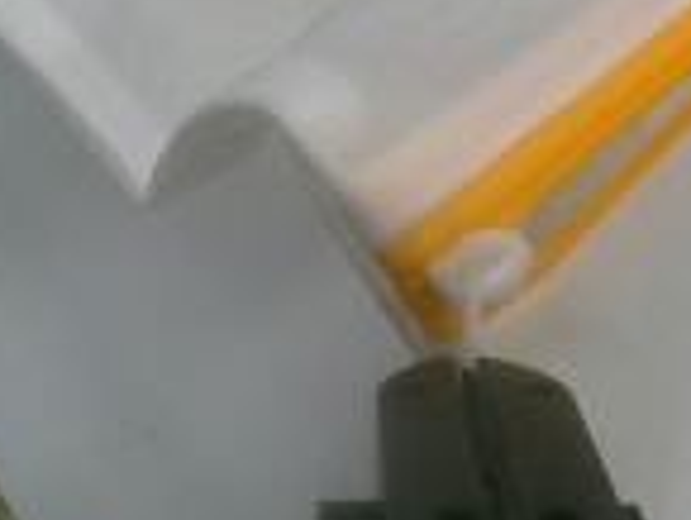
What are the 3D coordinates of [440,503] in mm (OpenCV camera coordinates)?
(8, 20, 84)

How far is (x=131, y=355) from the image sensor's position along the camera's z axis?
20.1cm

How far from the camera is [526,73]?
0.480 feet

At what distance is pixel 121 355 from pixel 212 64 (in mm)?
59

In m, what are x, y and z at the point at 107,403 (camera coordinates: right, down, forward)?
(-0.046, 0.028, 0.197)

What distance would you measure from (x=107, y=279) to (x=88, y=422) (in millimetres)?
29

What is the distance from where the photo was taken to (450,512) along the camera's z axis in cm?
8.3

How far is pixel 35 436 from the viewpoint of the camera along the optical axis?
7.51 inches

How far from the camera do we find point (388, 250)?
13.3 cm

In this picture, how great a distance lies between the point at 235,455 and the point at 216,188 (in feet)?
0.182

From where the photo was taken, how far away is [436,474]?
8.8 centimetres

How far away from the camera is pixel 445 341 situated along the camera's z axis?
14.2 cm

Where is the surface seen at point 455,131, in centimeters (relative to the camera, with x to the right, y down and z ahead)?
(1.4, -1.6, 13.7)

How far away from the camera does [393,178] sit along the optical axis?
13.1 cm

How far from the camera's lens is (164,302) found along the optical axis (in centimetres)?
20.7

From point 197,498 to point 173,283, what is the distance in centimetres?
4.3
